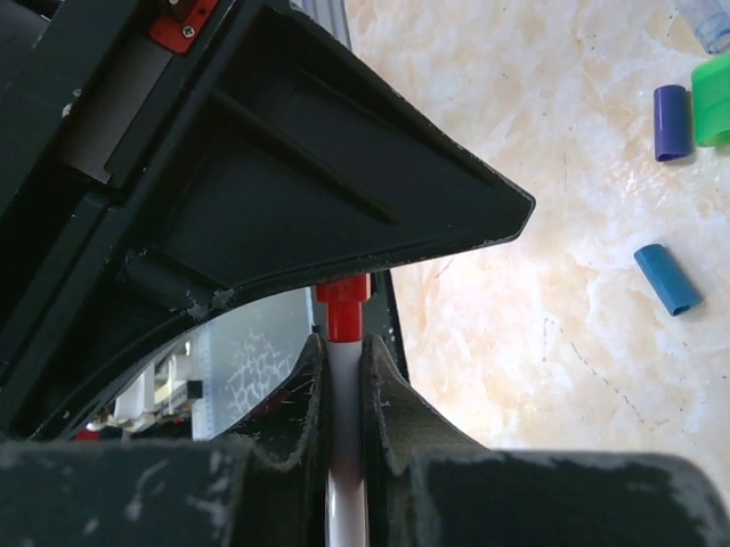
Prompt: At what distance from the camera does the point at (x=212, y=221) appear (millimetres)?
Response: 105 millimetres

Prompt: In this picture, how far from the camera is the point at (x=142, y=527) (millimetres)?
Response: 31 millimetres

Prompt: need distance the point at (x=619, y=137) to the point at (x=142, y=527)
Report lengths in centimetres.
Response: 25.8 centimetres

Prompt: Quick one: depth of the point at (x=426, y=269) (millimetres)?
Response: 351 millimetres

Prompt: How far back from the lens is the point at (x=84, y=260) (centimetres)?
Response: 9.1 centimetres

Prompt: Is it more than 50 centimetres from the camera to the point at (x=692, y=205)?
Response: no

